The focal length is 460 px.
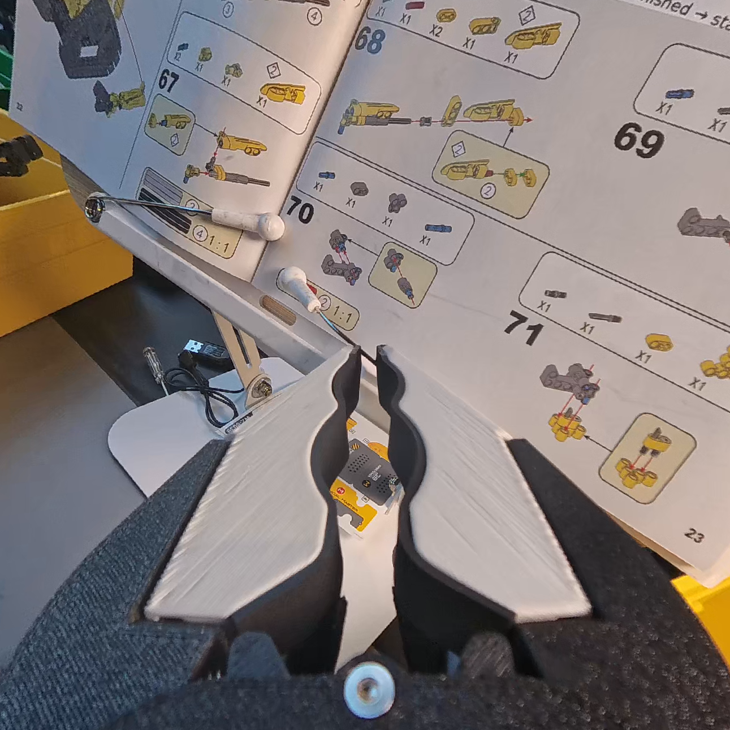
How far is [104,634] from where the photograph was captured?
0.194ft

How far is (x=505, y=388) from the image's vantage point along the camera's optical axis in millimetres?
148

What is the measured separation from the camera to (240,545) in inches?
2.81

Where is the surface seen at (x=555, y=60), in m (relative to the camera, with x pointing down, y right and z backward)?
(-0.090, 0.057, -0.141)

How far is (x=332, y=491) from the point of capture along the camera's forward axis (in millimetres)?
304

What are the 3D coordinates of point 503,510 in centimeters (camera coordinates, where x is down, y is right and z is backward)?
(2.6, 2.4, -7.7)

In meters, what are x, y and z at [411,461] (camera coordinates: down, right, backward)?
(0.021, 0.010, -0.097)

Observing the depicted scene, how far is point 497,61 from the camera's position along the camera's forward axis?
148 millimetres

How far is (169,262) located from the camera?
0.191 m

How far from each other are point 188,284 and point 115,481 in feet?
0.558

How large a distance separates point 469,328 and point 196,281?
0.359 feet

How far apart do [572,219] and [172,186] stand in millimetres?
149

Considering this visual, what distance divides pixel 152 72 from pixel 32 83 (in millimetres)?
94

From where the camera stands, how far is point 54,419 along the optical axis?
31.4 centimetres

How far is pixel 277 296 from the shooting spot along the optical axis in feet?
0.609

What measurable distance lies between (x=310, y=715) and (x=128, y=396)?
344mm

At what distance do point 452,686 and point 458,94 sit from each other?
0.163 meters

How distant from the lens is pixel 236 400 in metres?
0.358
